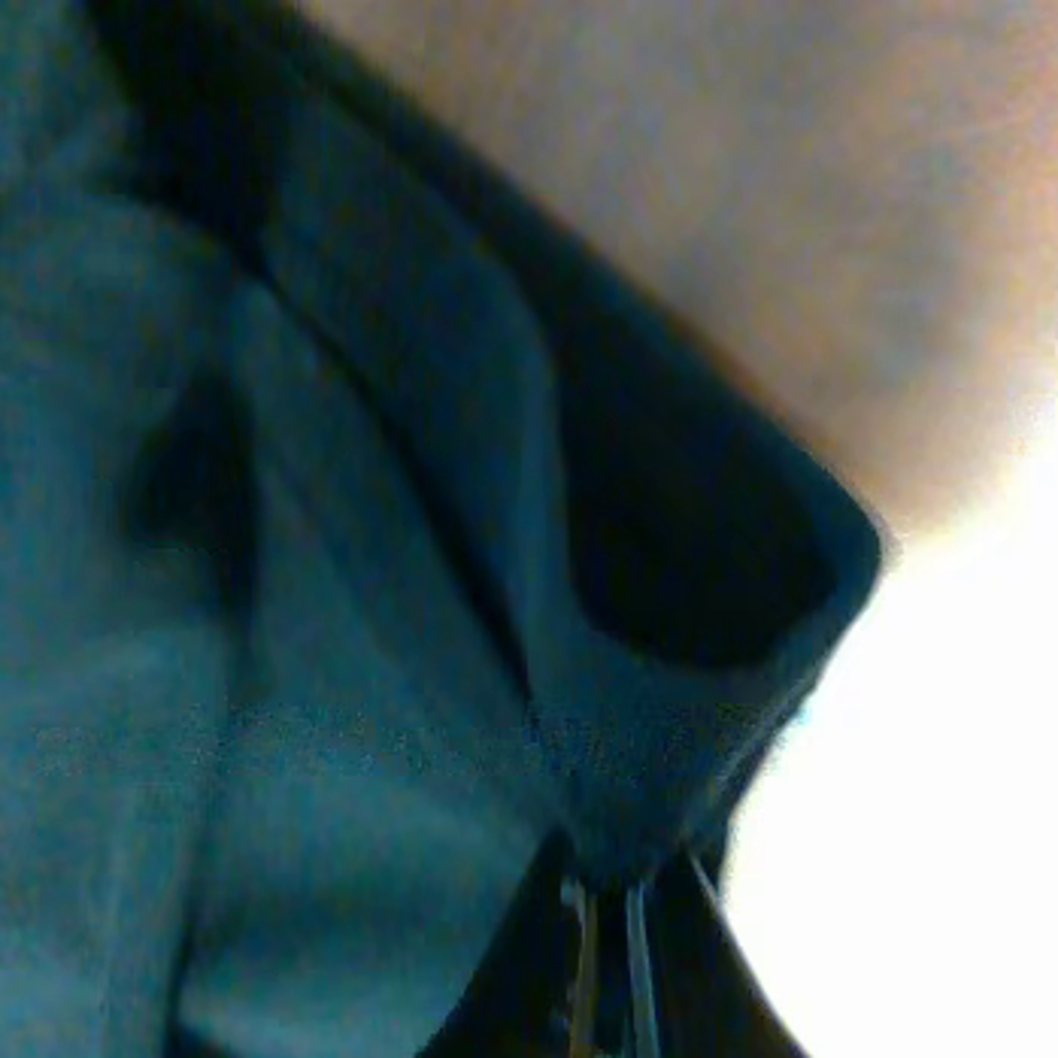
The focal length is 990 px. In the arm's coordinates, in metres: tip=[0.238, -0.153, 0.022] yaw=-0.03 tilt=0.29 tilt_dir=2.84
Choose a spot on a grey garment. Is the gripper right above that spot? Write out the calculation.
Grey garment: pixel (468, 701)
Going straight down, the gripper lands at: (675, 745)
Gap right in the picture: about -0.027 m
Gap up in the picture: about 0.001 m
Picture right, in the arm's axes = (cos(yaw), sin(yaw)) = (cos(-0.03), sin(-0.03)) = (1.000, -0.030)
Picture up, in the arm's axes = (-sin(yaw), cos(yaw)) = (0.030, 1.000)
Move = gap right * picture right + gap up * picture up = -0.027 * (1.000, -0.030) + 0.001 * (0.030, 1.000) = (-0.027, 0.002) m
New position = tip + move = (0.238, -0.153) + (-0.027, 0.002) = (0.211, -0.151) m
Distance to move = sqrt((-0.027)^2 + 0.002^2) = 0.027 m
Lined up (within 0.02 m)? 0.027 >= 0.02, so no
